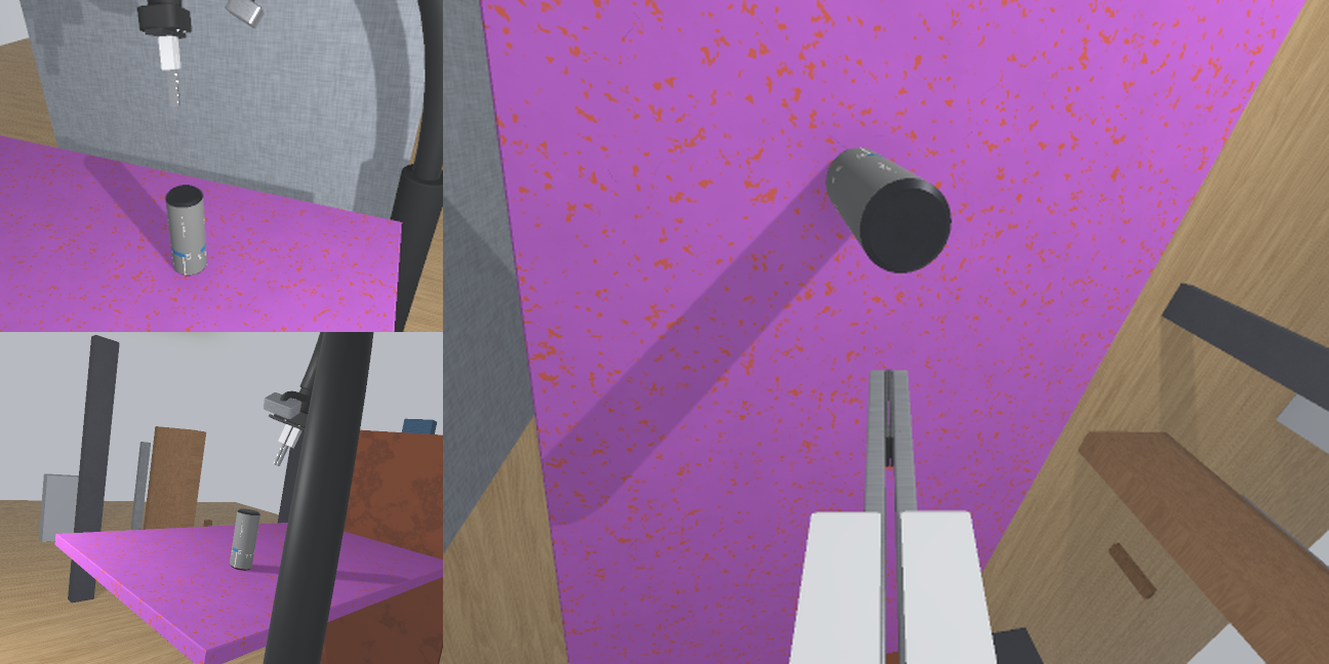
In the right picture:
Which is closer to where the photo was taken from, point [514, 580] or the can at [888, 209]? The can at [888, 209]
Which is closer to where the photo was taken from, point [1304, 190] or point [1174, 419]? Point [1304, 190]
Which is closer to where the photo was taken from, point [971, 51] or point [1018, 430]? Point [971, 51]
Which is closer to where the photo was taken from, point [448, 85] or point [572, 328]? Point [572, 328]
